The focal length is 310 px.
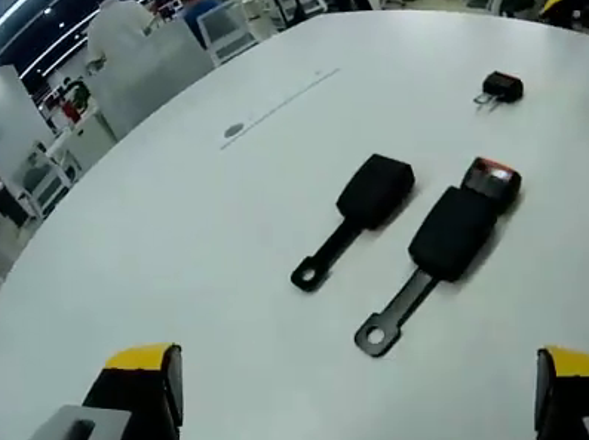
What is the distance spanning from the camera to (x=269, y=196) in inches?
15.27

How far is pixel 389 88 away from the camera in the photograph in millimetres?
455

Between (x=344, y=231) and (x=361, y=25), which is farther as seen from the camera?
(x=361, y=25)

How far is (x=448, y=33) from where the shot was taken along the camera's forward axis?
541 mm

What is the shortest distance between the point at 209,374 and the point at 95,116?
106.61 inches

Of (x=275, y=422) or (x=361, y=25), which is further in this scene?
(x=361, y=25)

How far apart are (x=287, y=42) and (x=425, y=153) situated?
774mm

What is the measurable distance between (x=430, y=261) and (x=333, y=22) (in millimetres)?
965

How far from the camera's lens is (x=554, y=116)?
277 millimetres

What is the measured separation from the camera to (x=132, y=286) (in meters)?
0.391

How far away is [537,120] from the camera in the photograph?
0.935ft

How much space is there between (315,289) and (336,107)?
0.312 metres

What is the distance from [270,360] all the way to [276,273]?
89 mm

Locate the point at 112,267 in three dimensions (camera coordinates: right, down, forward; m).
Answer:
(-0.300, 0.079, 0.445)

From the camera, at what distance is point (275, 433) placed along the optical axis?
204mm

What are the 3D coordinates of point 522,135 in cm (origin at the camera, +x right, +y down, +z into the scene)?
(25.9, -9.7, 28.1)

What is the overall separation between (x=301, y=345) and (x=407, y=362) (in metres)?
0.086

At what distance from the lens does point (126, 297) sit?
0.383 m

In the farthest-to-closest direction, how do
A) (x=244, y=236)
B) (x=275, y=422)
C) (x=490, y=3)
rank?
1. (x=490, y=3)
2. (x=244, y=236)
3. (x=275, y=422)

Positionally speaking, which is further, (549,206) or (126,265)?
(126,265)

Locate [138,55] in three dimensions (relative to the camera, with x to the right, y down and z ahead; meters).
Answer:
(-0.613, -0.582, 0.953)

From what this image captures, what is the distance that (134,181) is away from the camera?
2.044 ft

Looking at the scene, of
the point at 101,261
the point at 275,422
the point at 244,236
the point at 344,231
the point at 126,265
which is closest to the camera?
the point at 275,422
